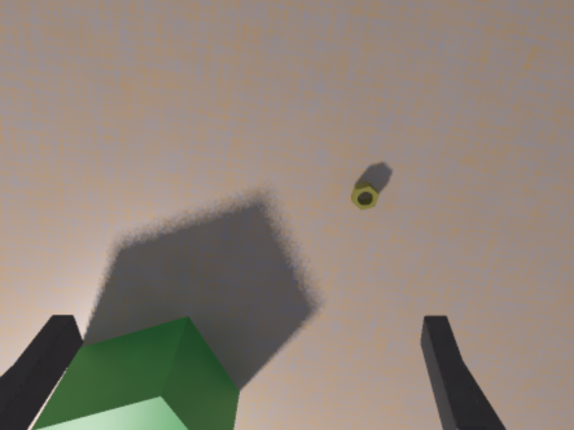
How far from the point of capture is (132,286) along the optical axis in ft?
0.652

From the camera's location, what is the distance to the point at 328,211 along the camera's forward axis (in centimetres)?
17.4

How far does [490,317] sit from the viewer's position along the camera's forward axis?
201mm

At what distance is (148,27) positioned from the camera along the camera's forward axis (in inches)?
5.49

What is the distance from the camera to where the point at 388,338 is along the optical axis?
0.211m

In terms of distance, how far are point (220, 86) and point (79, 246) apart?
9.6 centimetres

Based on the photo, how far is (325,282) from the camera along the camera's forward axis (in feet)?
0.635

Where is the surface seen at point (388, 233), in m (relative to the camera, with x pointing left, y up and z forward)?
(-0.044, -0.008, 0.178)

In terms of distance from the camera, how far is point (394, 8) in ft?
0.433

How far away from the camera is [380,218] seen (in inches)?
6.86

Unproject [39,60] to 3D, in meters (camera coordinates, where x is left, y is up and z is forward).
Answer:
(0.085, 0.053, 0.147)

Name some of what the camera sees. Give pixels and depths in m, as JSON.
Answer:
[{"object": "block", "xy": [143, 412], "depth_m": 0.176}, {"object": "nut", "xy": [368, 201], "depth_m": 0.167}]

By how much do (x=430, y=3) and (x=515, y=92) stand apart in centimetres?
4.6
